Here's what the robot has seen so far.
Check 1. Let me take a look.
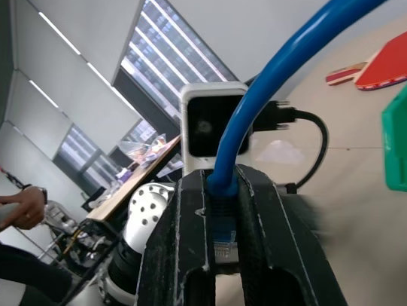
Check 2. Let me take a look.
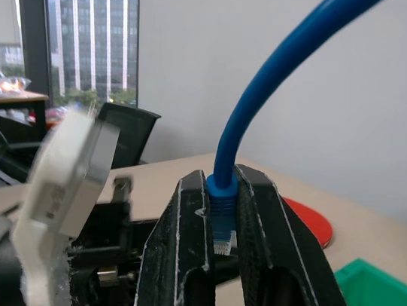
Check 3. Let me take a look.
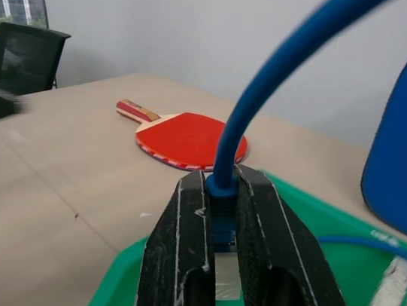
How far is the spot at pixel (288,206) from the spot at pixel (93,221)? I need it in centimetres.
about 25.7 cm

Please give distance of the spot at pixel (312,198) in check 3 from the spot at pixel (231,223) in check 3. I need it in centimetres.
about 16.5 cm

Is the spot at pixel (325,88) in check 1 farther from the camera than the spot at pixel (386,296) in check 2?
yep

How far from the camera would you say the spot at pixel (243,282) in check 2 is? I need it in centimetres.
about 7.3 cm

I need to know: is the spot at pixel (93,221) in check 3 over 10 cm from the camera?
yep

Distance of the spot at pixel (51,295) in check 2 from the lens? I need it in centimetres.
about 13.8 cm

